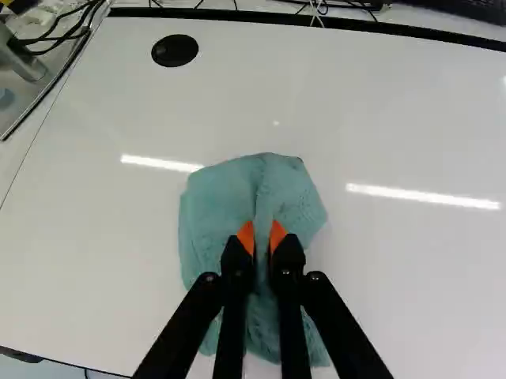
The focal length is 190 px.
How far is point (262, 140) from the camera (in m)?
0.28
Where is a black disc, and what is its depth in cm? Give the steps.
Pixel: (175, 51)
Endpoints: (152, 50), (198, 50)
Size in the image = 198 − 152 = 46 px
Actual size ≈ 8.8 cm
Distance from the camera = focal length × actual size ÷ size in the image = 190 × 8.8 ÷ 46 = 36.3 cm
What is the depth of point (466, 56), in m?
0.35
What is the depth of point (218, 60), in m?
0.34
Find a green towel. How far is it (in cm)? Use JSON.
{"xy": [217, 197], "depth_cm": 18.6}
